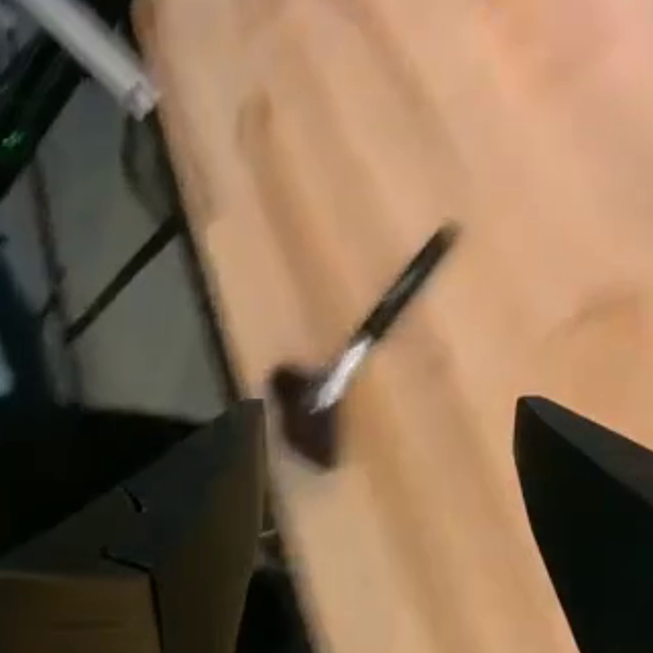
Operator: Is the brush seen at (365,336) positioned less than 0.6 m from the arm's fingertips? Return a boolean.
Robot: true
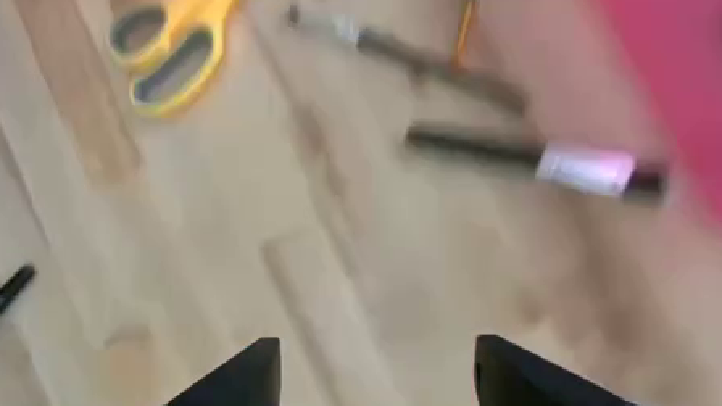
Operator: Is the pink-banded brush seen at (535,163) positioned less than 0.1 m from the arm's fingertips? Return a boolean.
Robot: false
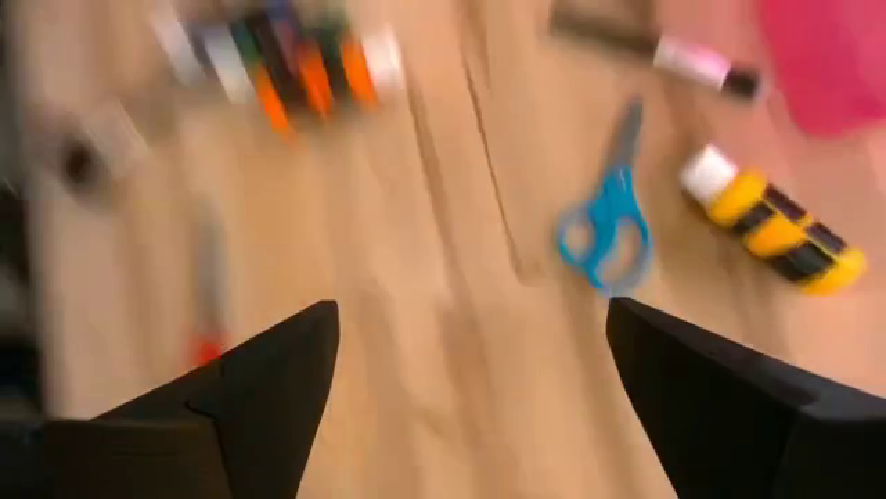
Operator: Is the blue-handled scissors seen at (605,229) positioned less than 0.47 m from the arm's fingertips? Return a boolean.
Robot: true
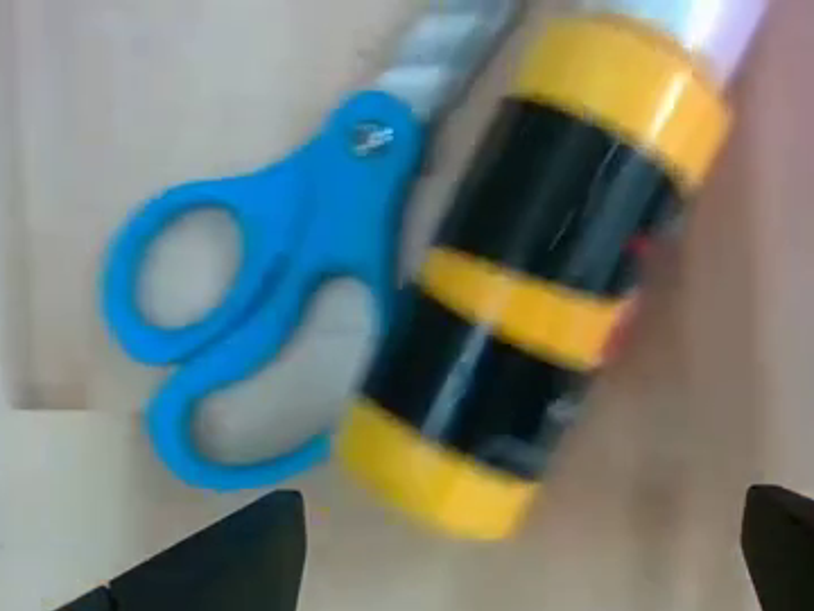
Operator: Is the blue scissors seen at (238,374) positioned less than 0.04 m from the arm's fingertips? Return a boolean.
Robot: false
